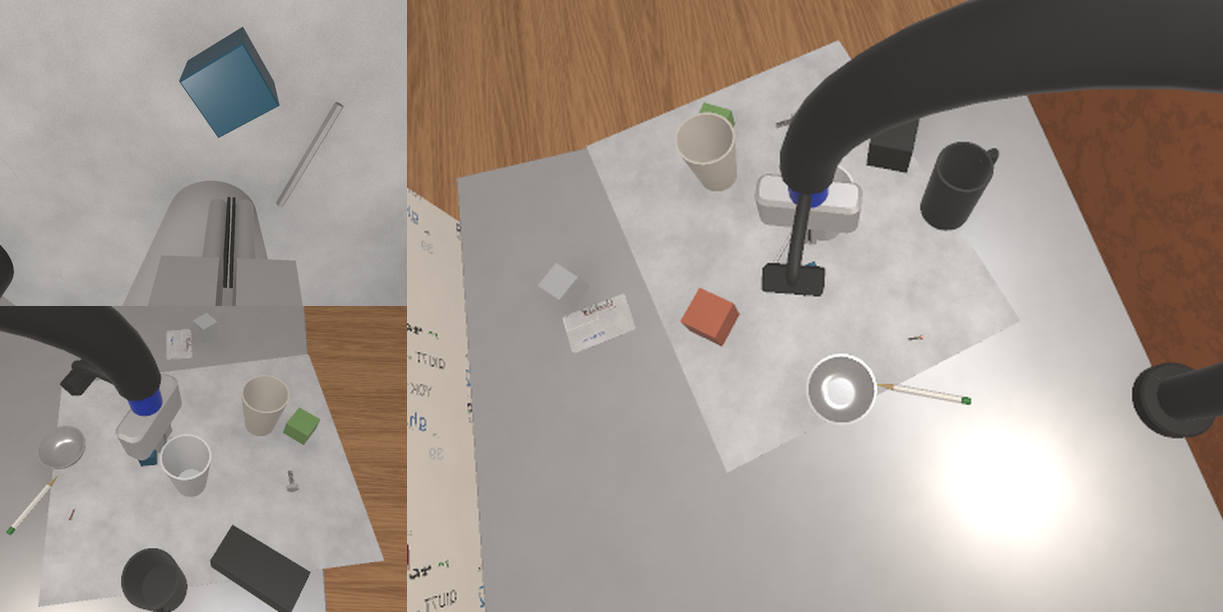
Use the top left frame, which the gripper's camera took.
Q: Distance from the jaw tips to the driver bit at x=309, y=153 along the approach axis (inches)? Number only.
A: 2.1
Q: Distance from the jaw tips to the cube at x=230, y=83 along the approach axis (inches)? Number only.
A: 1.1
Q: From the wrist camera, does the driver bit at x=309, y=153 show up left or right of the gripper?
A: right
